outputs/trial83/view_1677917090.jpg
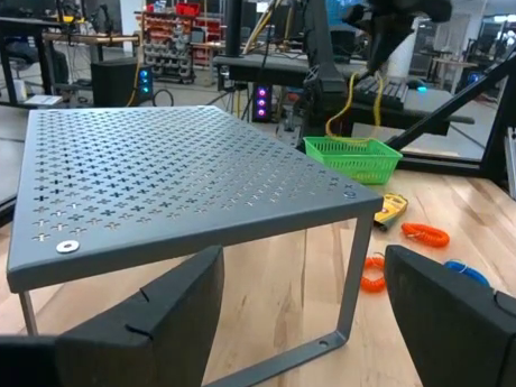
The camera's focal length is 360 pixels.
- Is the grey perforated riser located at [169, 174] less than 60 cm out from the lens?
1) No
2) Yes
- 2)
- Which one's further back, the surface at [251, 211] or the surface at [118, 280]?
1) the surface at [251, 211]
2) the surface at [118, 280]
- 2)
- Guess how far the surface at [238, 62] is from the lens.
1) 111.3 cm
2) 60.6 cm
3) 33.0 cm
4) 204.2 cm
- 1)
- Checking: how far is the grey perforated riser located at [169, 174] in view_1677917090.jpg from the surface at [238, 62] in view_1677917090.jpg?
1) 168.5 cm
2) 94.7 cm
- 2)
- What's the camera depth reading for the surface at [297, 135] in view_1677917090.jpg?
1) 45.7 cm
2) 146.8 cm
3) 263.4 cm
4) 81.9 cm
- 4)
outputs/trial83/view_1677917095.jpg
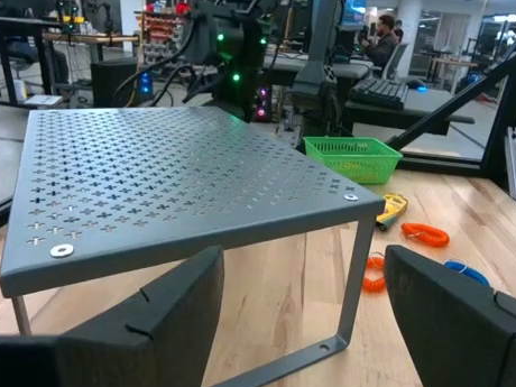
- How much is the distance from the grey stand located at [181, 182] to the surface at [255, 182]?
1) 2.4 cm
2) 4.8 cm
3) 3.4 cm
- 2)
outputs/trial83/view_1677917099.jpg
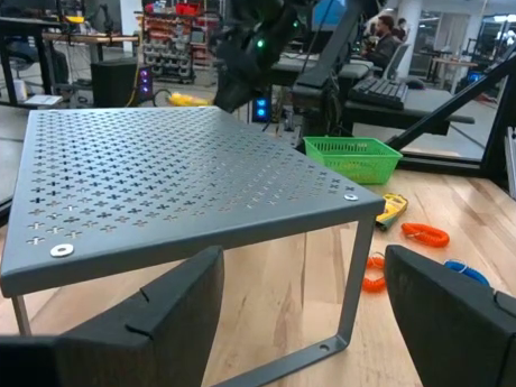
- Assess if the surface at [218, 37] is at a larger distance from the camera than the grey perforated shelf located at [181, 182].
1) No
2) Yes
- 2)
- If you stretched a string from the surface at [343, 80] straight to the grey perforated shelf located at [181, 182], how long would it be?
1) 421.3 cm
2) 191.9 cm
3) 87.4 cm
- 3)
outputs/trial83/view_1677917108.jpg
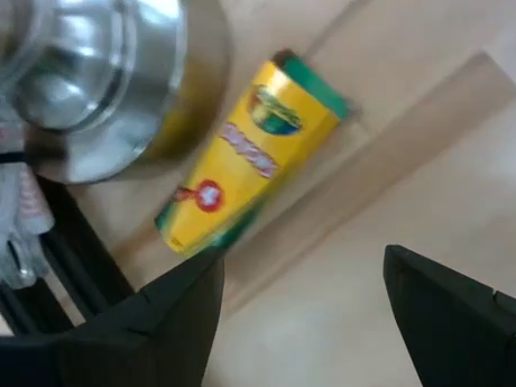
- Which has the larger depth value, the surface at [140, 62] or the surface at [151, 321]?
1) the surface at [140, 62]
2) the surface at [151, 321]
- 1)
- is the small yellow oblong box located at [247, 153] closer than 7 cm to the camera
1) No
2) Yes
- 1)
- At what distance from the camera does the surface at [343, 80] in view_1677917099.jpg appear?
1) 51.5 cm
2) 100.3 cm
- 2)
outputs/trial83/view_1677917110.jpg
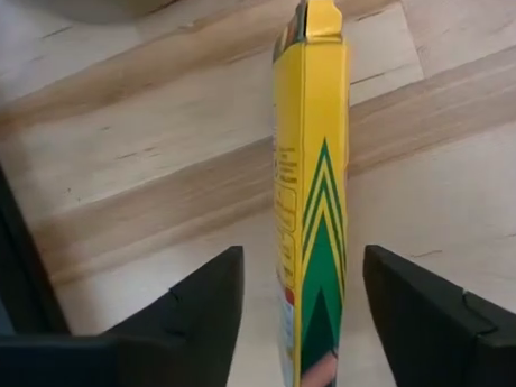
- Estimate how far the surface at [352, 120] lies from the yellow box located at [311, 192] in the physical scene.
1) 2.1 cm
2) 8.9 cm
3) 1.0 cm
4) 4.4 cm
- 4)
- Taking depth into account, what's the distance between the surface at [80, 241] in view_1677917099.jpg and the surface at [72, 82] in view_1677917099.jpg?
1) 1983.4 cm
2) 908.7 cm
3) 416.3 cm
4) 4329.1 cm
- 3)
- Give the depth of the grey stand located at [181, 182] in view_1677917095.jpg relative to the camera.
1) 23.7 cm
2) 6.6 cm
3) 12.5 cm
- 1)
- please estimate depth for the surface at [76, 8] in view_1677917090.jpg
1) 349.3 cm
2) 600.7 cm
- 1)
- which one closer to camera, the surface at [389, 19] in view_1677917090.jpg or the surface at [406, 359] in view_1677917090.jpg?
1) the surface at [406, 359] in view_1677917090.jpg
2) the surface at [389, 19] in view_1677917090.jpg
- 1)
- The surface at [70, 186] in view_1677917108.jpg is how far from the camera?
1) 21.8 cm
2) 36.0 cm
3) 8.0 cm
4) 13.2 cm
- 1)
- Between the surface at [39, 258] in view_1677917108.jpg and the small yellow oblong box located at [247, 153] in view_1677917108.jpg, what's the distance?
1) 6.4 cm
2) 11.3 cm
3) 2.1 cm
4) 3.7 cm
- 2)
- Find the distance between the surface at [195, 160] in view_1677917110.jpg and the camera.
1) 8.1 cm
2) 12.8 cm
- 2)
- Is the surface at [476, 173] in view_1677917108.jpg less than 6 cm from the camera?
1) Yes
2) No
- 2)
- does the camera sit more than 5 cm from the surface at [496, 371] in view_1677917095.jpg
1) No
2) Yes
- 2)
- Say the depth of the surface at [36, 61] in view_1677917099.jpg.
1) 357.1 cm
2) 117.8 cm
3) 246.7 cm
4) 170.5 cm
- 1)
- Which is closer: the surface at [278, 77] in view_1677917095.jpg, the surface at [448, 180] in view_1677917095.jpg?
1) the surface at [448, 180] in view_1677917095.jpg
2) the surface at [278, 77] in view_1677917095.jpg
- 1)
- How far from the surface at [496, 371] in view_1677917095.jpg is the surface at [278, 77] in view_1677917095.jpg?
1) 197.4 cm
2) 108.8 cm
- 2)
